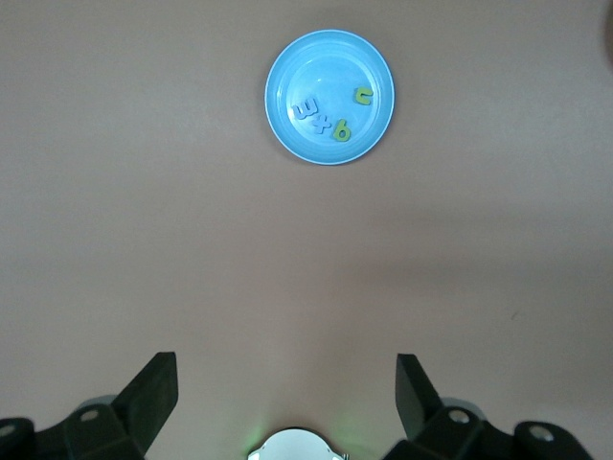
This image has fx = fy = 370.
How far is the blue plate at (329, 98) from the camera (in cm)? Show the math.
Actual size ≈ 19.9 cm
Opposite edges: (329, 30), (329, 164)
Size in pixels = 164 − 30 = 134 px
Distance = focal length × actual size / size in pixels = 370 × 19.9 / 134 = 54.9 cm
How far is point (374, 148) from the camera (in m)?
0.606
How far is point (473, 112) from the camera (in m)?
0.591
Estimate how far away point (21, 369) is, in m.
0.704
